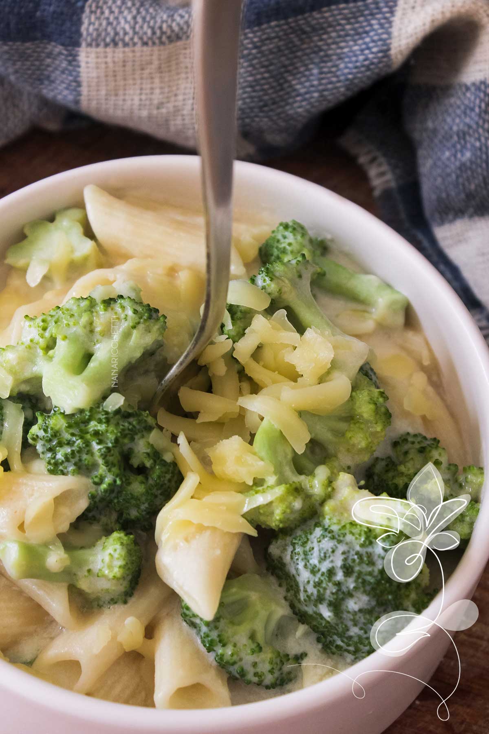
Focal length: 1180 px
Input: If you measured the shredded cheese @ <279, 418> with a tape, what would you get along its longest side? A rough figure will do.
Output: approx. 2 cm
Input: What is the distance between the camera and the broccoli stem @ <362, 290>? A rough figure will do.
Output: approx. 34 cm
Input: the broccoli stem @ <362, 290> how wide
A rough figure will do.
Output: approx. 1 cm
